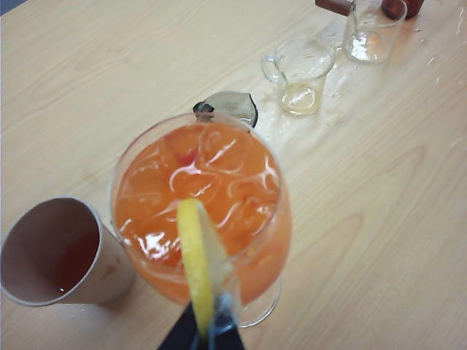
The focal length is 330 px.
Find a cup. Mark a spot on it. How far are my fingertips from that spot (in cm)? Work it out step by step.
Where the fingertips would meet: at (207, 308), depth: about 9.5 cm
Cup: at (60, 257), depth: about 28.3 cm
Forward = object depth - fingertip depth = 28.3 - 9.5 = 18.8 cm
Right of the fingertips: about -14.3 cm
Down from the fingertips: about 3.1 cm
Distance = sqrt(forward^2 + right^2 + down^2) = sqrt(18.8^2 + (-14.3)^2 + 3.1^2) = 23.8 cm
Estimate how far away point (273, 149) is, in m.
0.359
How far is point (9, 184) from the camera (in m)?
0.366
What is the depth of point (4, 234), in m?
0.339
